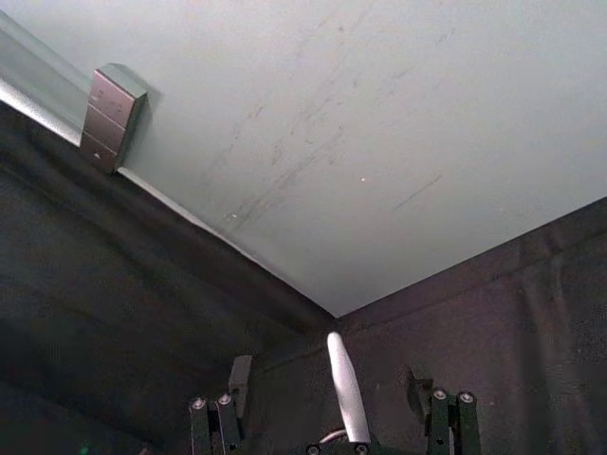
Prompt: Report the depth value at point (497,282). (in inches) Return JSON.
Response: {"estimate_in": 13.5}

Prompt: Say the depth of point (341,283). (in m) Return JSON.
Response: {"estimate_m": 0.978}

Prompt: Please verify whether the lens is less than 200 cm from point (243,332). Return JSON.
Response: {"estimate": true}

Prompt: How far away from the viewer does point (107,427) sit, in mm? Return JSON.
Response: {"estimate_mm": 826}

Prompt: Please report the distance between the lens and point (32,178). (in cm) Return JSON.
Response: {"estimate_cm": 85.9}

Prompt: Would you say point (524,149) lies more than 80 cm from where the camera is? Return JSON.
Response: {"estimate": false}

